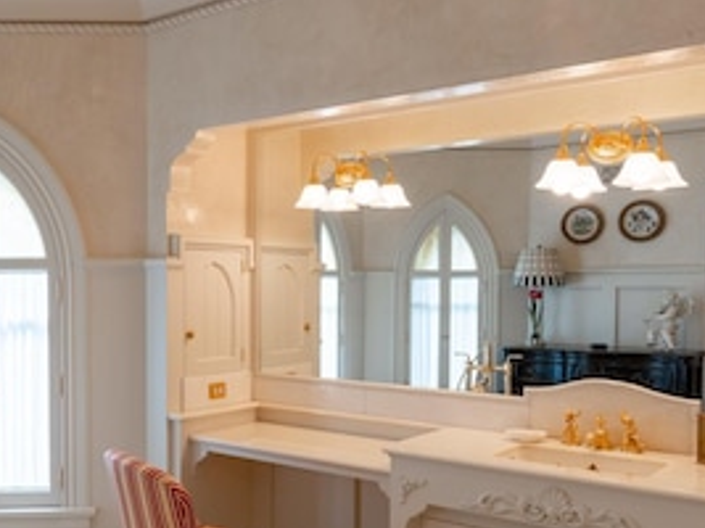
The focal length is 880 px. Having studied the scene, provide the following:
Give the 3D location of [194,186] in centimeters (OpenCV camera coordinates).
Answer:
(-79, -38, 433)

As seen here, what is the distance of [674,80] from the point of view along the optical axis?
3672 mm

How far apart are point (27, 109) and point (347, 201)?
1.65 meters

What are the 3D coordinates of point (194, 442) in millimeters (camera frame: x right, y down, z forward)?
(-783, 878, 4239)

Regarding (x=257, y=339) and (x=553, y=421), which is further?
(x=257, y=339)

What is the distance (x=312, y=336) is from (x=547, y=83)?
1.75 metres

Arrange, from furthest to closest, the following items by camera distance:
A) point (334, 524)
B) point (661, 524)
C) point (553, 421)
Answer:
point (334, 524) > point (553, 421) > point (661, 524)

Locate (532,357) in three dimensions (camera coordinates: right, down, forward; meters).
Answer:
(0.74, 0.41, 3.95)

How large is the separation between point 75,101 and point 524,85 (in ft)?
6.99

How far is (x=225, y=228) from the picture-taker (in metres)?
4.53

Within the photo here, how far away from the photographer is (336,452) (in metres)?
3.96

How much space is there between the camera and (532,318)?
13.0ft

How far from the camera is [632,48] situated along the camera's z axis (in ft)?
10.1

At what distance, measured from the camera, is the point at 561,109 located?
3.93 meters

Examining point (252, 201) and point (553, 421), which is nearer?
point (553, 421)

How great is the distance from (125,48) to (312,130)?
105cm

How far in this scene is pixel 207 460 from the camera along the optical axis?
4399 millimetres

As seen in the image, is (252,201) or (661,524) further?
(252,201)

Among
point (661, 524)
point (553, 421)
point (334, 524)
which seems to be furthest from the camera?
point (334, 524)

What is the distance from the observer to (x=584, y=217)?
12.6 feet

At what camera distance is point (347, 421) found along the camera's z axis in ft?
14.4

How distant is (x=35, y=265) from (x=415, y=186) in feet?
6.23

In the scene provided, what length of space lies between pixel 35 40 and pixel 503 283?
251 centimetres
